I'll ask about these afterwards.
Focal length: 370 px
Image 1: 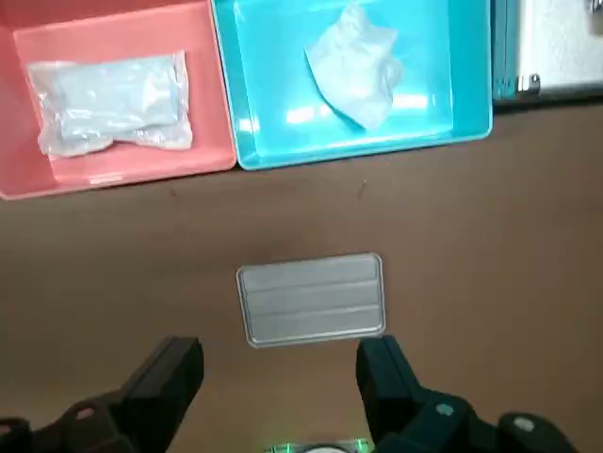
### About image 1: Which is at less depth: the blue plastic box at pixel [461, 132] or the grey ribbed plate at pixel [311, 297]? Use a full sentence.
Of the blue plastic box at pixel [461, 132] and the grey ribbed plate at pixel [311, 297], the lower depth value goes to the blue plastic box.

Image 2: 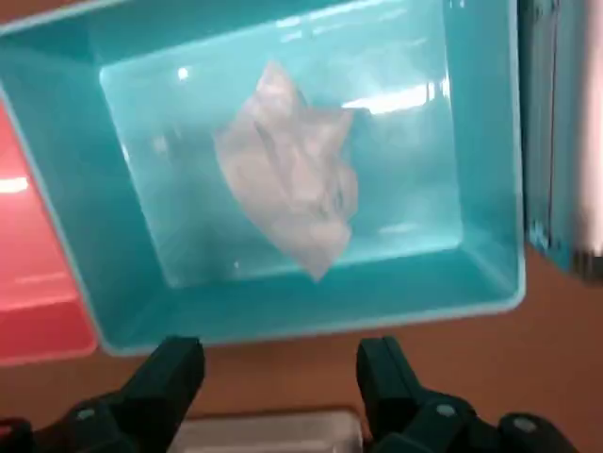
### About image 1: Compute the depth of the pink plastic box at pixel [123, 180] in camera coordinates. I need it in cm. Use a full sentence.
The camera sees the pink plastic box at pixel [123, 180] at a depth of 48.9 centimeters.

